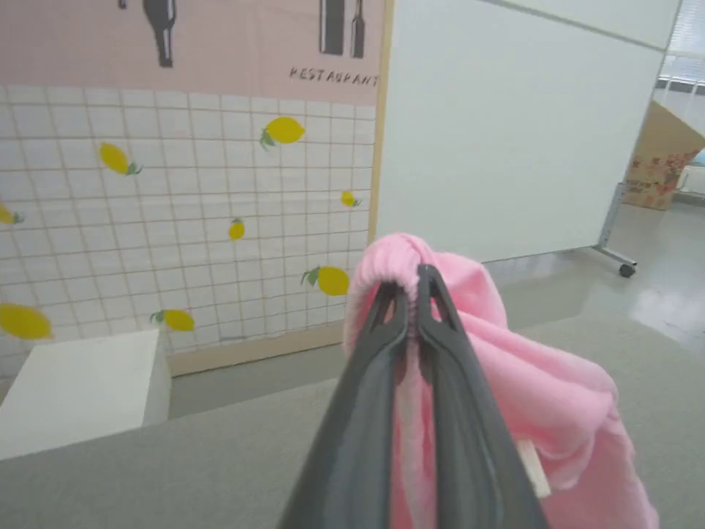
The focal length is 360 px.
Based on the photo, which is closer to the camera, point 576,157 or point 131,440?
point 131,440

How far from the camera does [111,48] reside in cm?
55.6

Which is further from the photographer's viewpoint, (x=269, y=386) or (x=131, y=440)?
(x=269, y=386)

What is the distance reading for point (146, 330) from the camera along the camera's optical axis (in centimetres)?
79.4

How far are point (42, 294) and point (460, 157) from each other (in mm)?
1003

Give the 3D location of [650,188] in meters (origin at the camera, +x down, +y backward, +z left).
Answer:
(-0.558, -2.333, -2.178)

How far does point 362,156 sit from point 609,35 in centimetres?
94.9

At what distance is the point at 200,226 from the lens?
72.6 cm

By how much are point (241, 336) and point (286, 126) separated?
0.488 metres

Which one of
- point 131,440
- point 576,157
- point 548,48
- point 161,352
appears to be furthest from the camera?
point 576,157

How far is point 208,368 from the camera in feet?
2.920

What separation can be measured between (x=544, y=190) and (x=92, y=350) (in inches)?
52.45

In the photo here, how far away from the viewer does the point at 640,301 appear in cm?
124.6

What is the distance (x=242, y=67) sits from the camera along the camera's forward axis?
0.620 meters

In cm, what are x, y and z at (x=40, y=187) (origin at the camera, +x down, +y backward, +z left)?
(-12.4, -61.3, 50.0)

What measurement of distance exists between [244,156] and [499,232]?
0.891 meters

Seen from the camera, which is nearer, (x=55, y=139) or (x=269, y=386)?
(x=55, y=139)

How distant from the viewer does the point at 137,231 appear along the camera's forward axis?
69.4 centimetres

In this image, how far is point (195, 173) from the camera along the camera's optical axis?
676mm

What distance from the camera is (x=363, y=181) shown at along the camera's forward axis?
2.575 feet

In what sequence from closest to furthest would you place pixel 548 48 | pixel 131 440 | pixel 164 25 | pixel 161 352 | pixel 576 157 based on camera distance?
pixel 131 440
pixel 164 25
pixel 161 352
pixel 548 48
pixel 576 157

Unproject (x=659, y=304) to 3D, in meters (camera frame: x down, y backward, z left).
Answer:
(0.157, -1.235, -1.181)

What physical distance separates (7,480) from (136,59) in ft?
1.844
